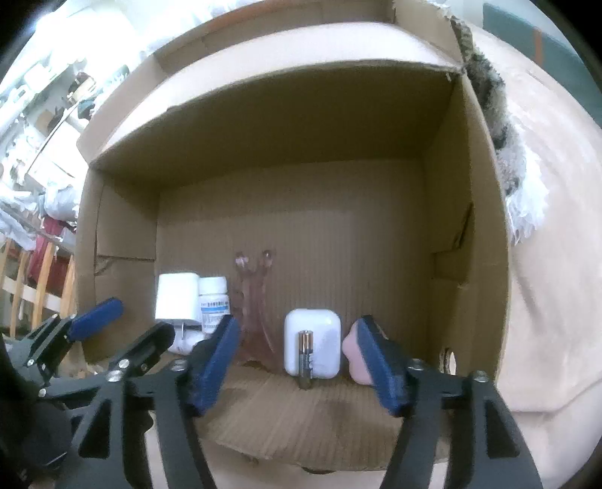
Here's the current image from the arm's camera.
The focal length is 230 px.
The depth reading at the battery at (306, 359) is 0.15 m.
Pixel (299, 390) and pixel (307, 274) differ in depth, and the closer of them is pixel (299, 390).
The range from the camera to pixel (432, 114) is 0.10 m.
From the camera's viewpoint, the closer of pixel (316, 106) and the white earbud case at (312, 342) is pixel (316, 106).
